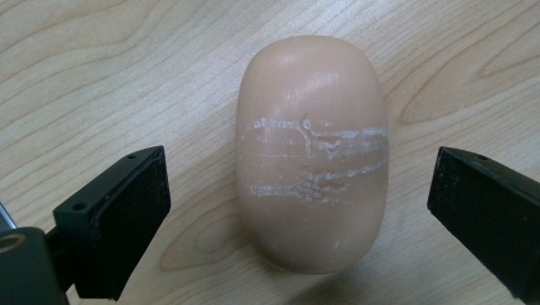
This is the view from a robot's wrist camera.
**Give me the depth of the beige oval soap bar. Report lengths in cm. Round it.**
10 centimeters

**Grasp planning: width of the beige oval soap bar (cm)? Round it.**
6 centimeters

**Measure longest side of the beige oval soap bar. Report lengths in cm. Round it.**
9 centimeters

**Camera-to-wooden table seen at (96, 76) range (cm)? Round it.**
12 centimeters

